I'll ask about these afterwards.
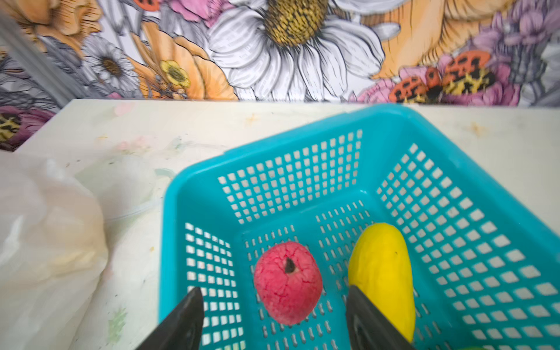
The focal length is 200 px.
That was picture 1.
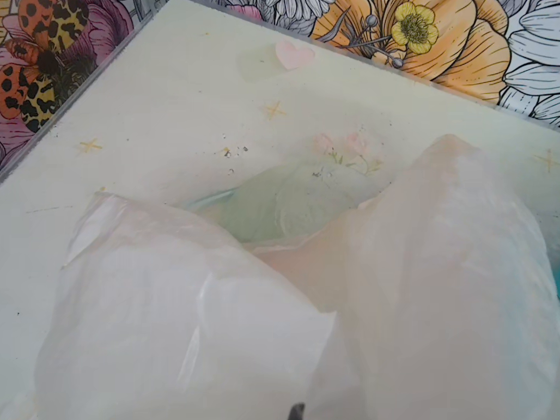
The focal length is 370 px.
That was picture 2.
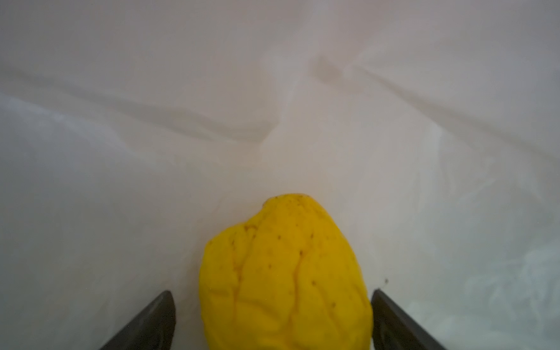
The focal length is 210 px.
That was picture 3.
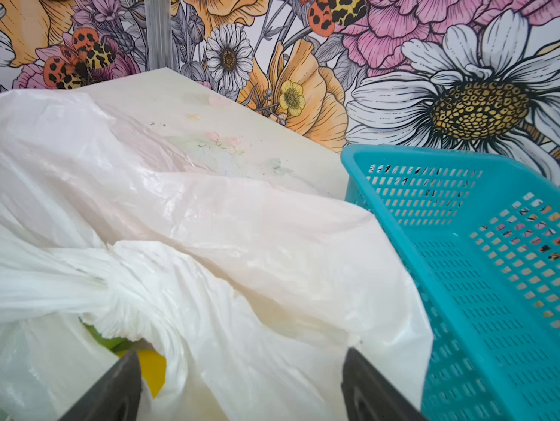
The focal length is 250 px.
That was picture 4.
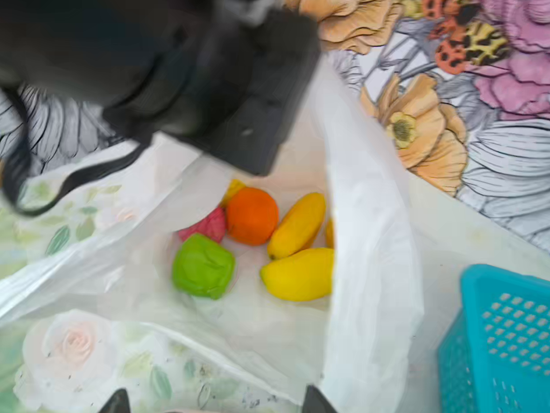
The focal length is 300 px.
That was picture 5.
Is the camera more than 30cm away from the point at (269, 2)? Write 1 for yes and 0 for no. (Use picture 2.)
1
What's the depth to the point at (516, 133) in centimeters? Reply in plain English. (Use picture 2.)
Depth: 42.6cm.
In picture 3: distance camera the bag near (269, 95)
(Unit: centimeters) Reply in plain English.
Maybe 16.6cm.
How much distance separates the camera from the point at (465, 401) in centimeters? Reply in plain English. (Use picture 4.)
The point at (465, 401) sits about 17.6cm away.
